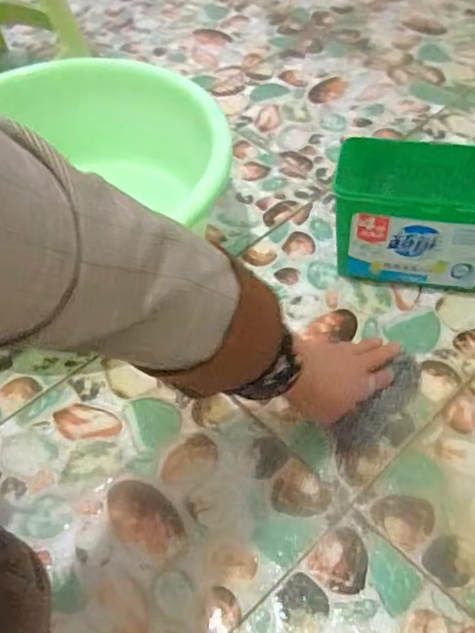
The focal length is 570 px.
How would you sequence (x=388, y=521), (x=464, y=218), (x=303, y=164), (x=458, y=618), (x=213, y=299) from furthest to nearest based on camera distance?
1. (x=303, y=164)
2. (x=464, y=218)
3. (x=388, y=521)
4. (x=458, y=618)
5. (x=213, y=299)

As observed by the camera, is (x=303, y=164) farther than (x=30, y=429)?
Yes

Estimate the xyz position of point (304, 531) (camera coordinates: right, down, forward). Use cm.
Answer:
(5.9, 18.8, 48.5)

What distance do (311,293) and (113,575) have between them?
351mm

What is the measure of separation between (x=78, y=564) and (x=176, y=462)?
11.9 cm

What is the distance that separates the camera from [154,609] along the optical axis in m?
0.46

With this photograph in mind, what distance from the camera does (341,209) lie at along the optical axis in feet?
1.89

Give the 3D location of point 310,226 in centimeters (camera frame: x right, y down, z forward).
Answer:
(9.1, -11.1, 70.9)

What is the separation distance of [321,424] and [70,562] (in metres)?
0.26

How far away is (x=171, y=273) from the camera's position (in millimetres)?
280

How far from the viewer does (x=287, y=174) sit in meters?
0.77

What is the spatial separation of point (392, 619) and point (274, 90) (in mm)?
756

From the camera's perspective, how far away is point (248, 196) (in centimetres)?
75.0

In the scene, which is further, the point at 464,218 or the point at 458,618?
the point at 464,218

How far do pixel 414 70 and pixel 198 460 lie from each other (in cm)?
70.3

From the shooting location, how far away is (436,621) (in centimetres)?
43.3

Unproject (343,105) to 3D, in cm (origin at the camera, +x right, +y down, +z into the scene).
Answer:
(15.9, -31.4, 85.3)

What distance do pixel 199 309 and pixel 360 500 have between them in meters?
0.29

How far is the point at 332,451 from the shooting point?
0.53m

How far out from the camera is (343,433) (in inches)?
20.94

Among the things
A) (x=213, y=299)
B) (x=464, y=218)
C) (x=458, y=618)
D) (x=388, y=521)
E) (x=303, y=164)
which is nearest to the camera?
(x=213, y=299)

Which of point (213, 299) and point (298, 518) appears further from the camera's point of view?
point (298, 518)

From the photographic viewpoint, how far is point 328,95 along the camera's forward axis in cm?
87.8
